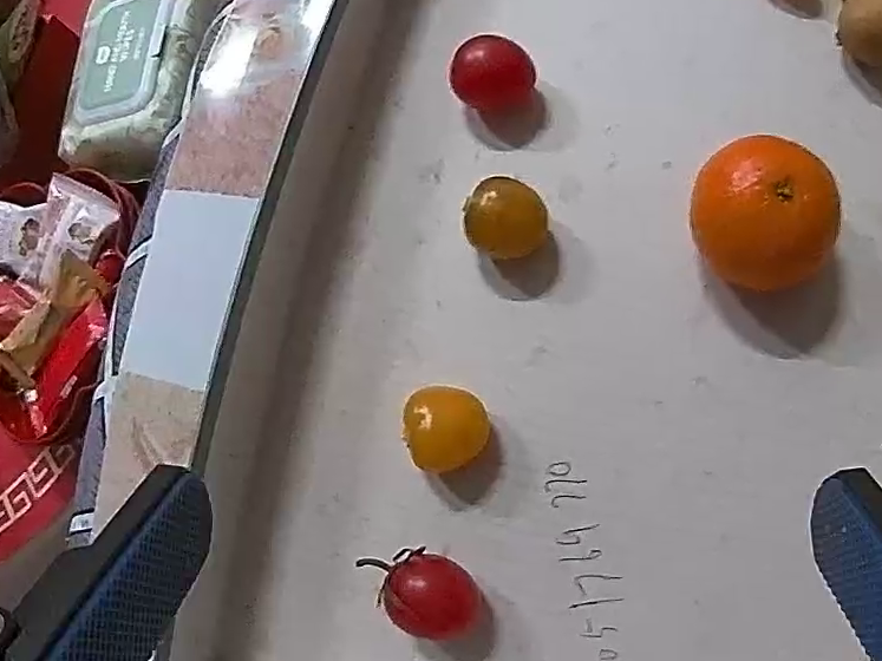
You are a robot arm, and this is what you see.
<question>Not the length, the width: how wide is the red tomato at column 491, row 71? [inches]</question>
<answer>I'd say 0.9 inches.</answer>
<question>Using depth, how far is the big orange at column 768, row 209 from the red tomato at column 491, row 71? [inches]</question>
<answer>It's about 3.3 inches.</answer>
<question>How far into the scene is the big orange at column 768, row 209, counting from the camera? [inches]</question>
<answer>I'd estimate 6.4 inches.</answer>
